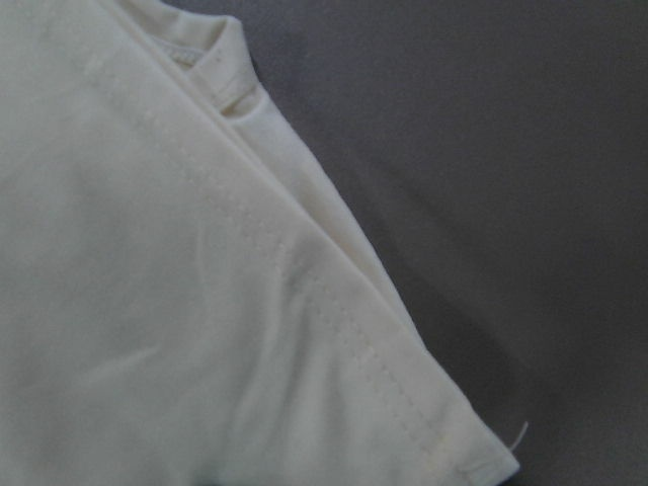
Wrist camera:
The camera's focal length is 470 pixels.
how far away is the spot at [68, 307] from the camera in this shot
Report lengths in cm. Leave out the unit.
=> 13.5
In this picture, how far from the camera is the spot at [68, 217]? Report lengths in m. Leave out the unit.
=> 0.137
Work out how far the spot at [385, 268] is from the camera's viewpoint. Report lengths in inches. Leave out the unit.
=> 5.6
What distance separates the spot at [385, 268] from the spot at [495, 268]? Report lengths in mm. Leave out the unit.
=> 34
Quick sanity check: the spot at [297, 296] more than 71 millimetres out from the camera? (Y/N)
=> Y.
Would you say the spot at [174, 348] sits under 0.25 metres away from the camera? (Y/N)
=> Y.
